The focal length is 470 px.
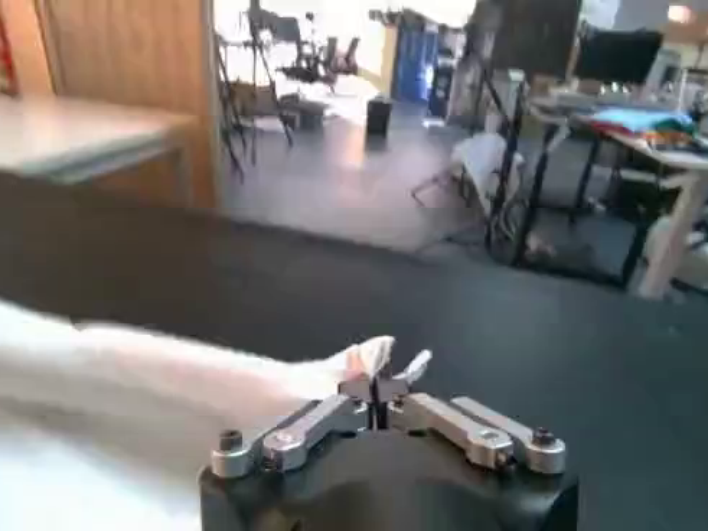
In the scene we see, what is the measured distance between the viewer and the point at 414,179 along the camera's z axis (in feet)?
12.454

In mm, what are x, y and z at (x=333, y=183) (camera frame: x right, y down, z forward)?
(-153, -613, 3555)

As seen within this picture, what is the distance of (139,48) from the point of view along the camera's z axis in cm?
136.4

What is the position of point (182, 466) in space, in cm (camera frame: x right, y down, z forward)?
(-9.6, 11.2, 25.8)

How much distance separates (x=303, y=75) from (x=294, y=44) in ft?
1.297

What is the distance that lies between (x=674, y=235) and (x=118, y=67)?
178.4 centimetres

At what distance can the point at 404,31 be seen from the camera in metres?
6.353

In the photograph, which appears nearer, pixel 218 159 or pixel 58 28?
pixel 218 159

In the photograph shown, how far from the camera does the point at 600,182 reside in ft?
12.954

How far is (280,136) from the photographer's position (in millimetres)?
4786

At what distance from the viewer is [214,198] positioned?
1144 mm

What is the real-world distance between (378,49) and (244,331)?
663.4 centimetres

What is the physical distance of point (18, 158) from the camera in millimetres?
772

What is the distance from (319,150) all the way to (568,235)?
2356 millimetres

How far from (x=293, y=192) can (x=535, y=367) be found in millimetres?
3002

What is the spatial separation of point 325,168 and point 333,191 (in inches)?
23.12

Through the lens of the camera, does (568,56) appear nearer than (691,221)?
No

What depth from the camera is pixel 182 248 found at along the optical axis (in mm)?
530

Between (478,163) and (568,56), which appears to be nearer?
(568,56)

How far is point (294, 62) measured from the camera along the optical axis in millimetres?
5996

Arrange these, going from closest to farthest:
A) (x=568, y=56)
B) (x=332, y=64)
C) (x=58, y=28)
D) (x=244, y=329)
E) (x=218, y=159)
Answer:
(x=244, y=329), (x=218, y=159), (x=58, y=28), (x=568, y=56), (x=332, y=64)

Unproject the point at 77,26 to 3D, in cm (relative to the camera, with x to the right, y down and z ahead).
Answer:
(-80.7, -69.5, 135.4)

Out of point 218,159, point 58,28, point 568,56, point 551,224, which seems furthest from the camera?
point 551,224
